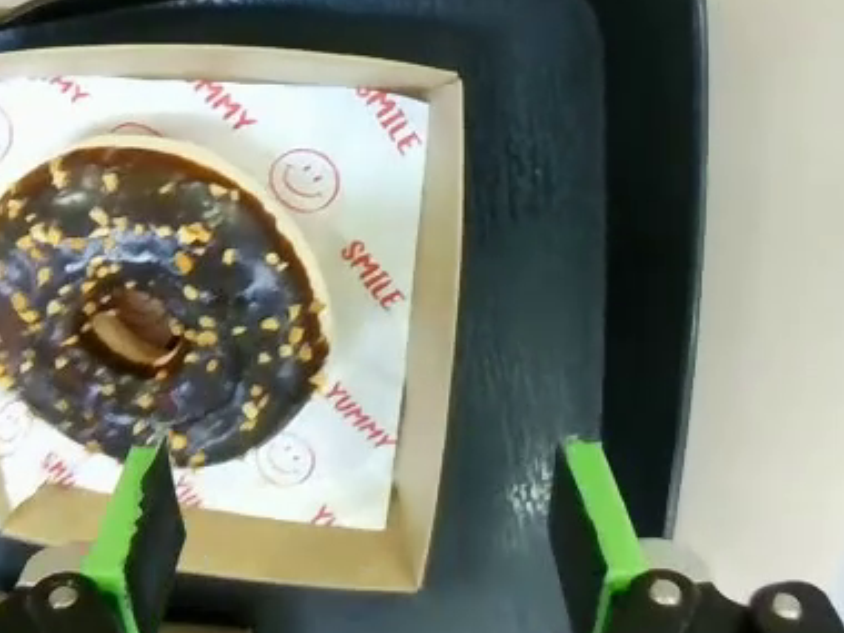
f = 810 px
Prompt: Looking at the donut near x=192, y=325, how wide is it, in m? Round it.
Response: About 0.09 m across.

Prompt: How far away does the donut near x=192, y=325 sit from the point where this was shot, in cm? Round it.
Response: 20 cm.

